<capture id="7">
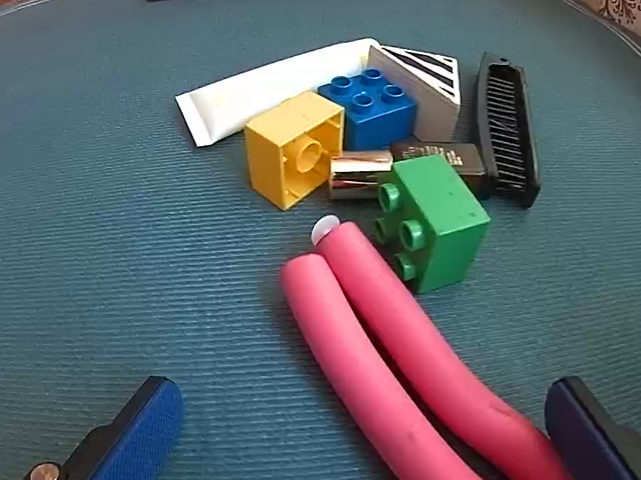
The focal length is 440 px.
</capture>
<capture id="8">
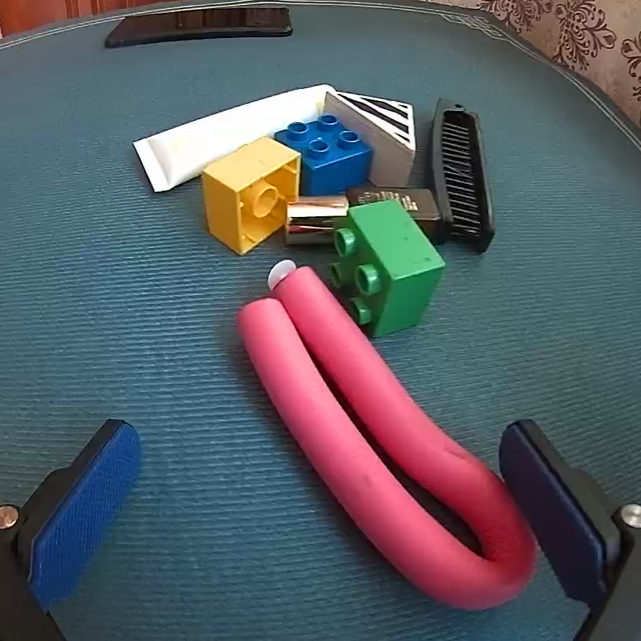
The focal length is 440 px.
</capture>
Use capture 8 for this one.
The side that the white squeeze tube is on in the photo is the left.
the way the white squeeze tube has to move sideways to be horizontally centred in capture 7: right.
